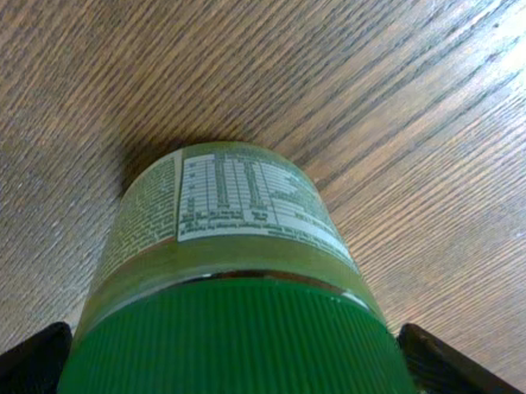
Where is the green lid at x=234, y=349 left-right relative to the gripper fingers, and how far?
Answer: Right by 0.1 cm
